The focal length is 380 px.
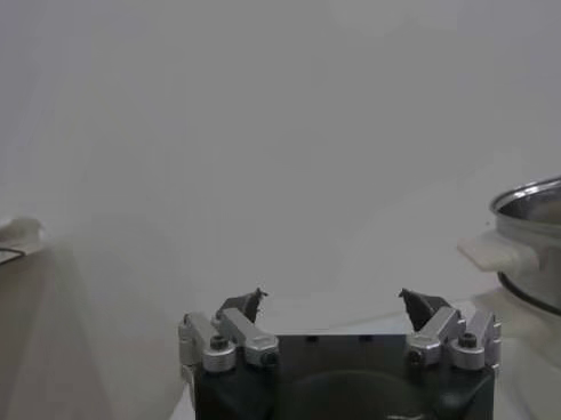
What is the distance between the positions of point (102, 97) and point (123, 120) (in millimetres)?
47

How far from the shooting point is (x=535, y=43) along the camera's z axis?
0.569 meters

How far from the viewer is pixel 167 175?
0.642 meters

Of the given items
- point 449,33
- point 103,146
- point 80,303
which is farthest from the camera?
point 80,303

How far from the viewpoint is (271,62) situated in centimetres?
59.9

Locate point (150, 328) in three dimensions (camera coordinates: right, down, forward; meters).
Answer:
(-0.236, 0.215, 0.704)

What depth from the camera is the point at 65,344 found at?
0.718 meters

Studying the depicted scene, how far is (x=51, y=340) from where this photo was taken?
71.7 centimetres

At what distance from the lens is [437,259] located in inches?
25.73

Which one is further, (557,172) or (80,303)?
(80,303)

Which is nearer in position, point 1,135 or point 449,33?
point 449,33

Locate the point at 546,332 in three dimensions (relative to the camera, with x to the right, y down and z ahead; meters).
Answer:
(0.224, 0.103, 0.295)

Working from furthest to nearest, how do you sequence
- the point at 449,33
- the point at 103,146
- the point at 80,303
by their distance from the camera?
the point at 80,303 → the point at 103,146 → the point at 449,33

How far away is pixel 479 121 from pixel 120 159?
1.961 ft

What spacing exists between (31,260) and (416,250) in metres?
0.673

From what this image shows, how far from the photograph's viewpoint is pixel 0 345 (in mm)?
724

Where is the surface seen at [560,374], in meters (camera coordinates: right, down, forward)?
(0.239, 0.141, 0.298)

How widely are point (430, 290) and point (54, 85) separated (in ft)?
2.356

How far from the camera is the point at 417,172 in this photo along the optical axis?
0.623m

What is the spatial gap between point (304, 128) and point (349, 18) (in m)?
0.182

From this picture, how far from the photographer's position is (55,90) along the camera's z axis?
0.621 meters
